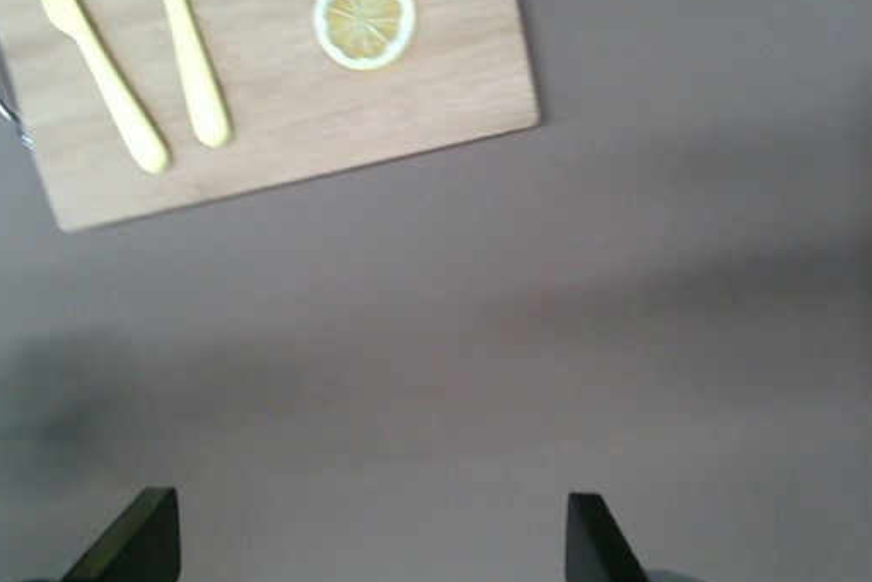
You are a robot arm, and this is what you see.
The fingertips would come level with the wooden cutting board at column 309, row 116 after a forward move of 25.6 centimeters.
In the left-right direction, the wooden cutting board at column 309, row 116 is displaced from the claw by 5.6 centimeters to the left.
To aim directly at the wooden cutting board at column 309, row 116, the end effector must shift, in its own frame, up.
